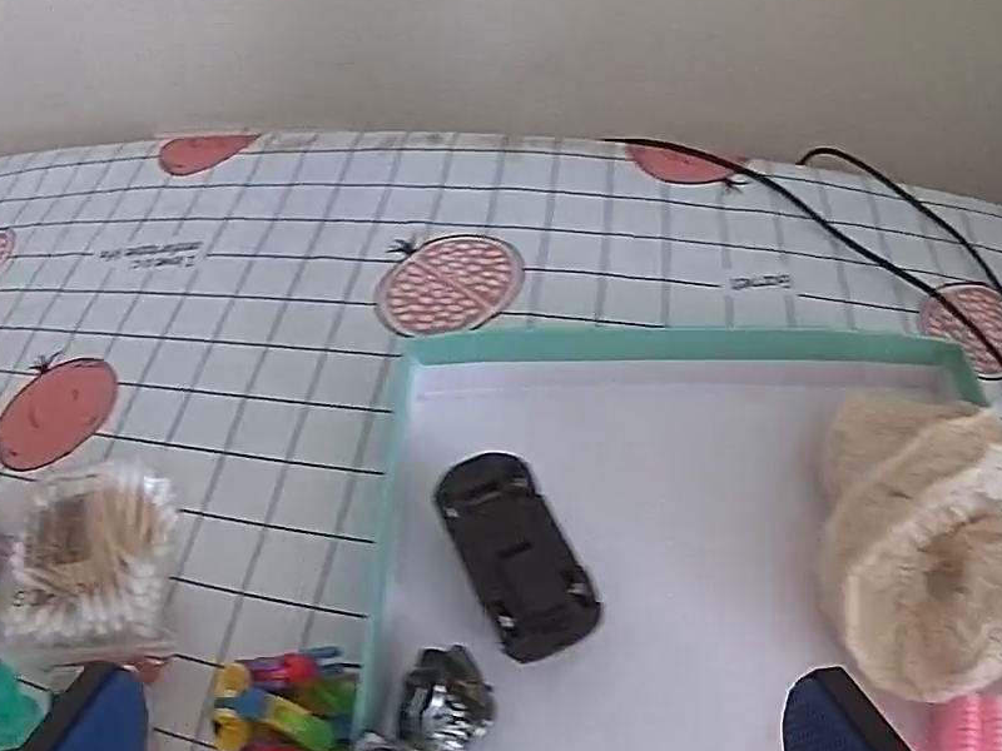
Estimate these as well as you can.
**Question:** Please work out how wide the black toy car is. Give it in centimetres.
**Answer:** 3.2 centimetres

**Question:** Distance between the teal-rimmed white box seen at [942, 359] and the black toy car seen at [531, 586] please
Give it in centimetres.
**Answer:** 19.8 centimetres

**Question:** If I'm looking through this camera, how far away is the black toy car (centimetres)?
**Answer:** 23.3 centimetres

